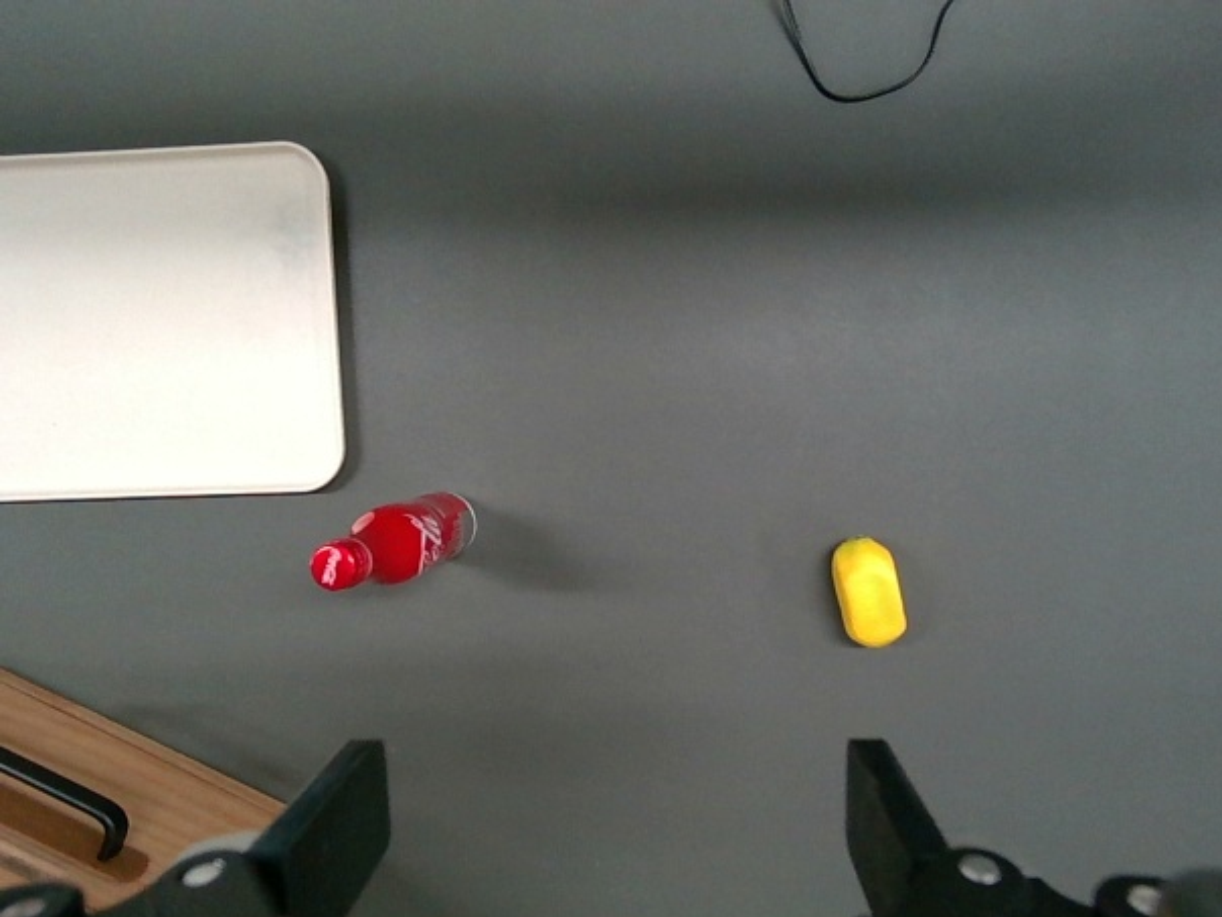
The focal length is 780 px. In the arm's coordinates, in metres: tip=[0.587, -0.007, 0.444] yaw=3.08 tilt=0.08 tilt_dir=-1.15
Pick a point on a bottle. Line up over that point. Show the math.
Bottle: at (397, 541)
Spot straight below the gripper: (669, 520)
Error right in the image ≈ -0.164 m
Error up in the image ≈ 0.003 m
Image right, in the arm's axes = (cos(yaw), sin(yaw)) = (cos(3.08), sin(3.08)) = (-0.998, 0.062)
Image up, in the arm's axes = (-sin(yaw), cos(yaw)) = (-0.062, -0.998)
Move = error right · image right + error up · image up = -0.164 · (-0.998, 0.062) + 0.003 · (-0.062, -0.998) = (0.163, -0.013) m
New position = tip + move = (0.587, -0.007) + (0.163, -0.013) = (0.750, -0.020) m
Distance to move = √(0.163² + (-0.013)²) = 0.164 m
Lined up to begin with (within 0.02 m)? 0.164 ≥ 0.02, so no
